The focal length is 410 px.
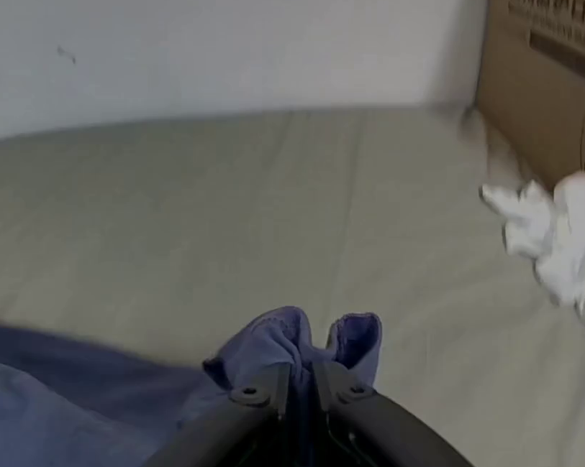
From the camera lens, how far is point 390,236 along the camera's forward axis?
504mm

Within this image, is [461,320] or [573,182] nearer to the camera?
[461,320]

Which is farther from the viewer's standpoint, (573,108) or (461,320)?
(573,108)

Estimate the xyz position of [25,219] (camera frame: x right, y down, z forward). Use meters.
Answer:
(-0.411, -0.012, 0.547)

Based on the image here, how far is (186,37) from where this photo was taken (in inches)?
29.58

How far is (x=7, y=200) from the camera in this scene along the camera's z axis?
1.938 feet

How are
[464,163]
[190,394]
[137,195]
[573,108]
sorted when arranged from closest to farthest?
[190,394] < [573,108] < [137,195] < [464,163]

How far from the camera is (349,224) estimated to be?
52.5 centimetres

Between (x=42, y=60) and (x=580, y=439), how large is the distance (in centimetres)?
110.4

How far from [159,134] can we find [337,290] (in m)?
0.519

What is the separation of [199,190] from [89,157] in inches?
10.73

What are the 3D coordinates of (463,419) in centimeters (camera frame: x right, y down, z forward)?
(14.4, 16.3, 31.2)

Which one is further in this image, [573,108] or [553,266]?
[573,108]

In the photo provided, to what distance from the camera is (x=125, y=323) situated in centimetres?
40.5

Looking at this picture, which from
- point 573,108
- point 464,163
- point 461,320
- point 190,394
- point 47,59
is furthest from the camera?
point 47,59

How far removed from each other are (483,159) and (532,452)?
50.9cm

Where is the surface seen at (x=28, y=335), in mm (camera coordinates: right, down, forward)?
(-281, 115, 374)

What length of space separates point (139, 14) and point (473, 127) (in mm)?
711

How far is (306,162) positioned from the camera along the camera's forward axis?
2.146 feet

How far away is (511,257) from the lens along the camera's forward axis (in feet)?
1.452

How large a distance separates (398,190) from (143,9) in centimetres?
61.2

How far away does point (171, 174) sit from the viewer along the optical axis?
634 mm

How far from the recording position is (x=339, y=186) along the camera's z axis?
595 mm
